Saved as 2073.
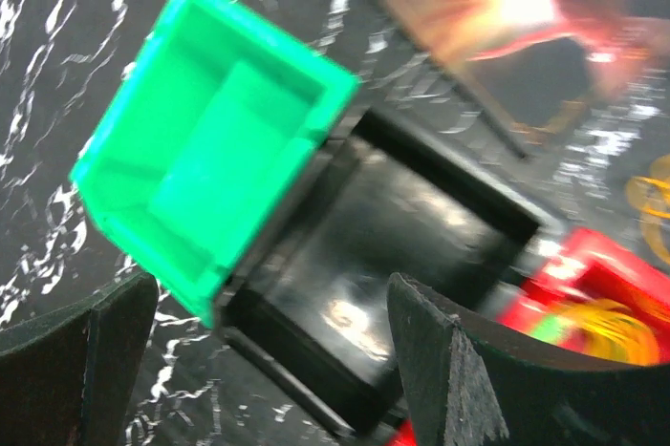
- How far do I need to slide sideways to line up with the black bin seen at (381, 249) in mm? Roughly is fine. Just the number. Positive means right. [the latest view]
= 71
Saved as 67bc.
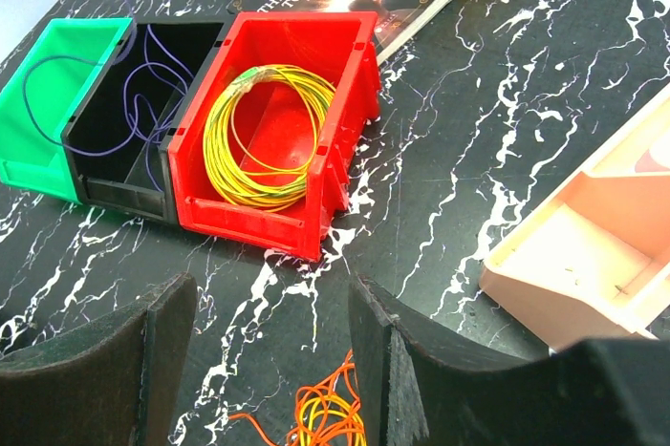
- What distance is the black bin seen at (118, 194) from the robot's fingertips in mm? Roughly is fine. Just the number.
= 255
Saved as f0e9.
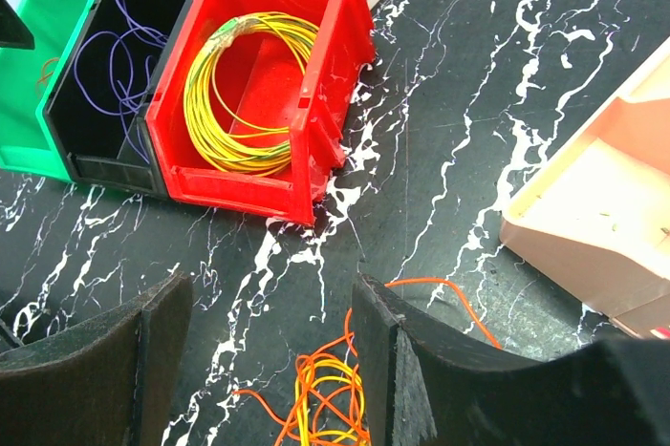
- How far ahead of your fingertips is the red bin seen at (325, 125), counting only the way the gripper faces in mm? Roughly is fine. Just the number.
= 136
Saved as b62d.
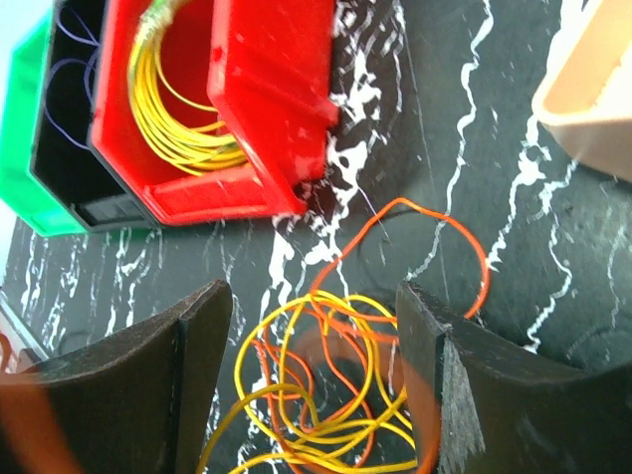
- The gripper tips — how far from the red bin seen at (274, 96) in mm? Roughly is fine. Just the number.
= 92
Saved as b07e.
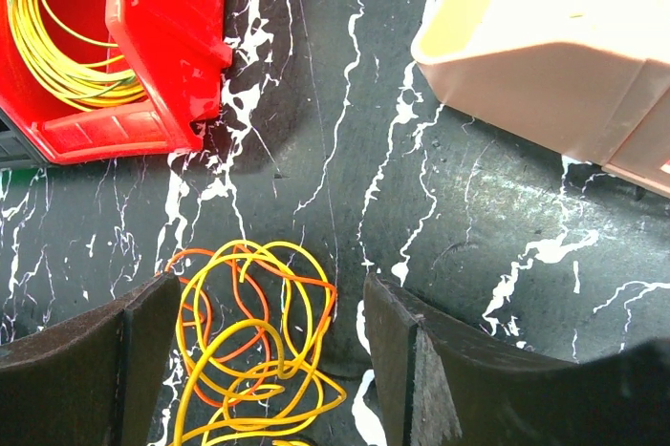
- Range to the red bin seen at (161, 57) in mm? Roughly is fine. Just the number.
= 184
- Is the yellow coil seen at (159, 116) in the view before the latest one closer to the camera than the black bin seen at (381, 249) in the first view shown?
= Yep
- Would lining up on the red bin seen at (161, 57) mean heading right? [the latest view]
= Nope
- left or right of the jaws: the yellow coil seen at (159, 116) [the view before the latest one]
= left
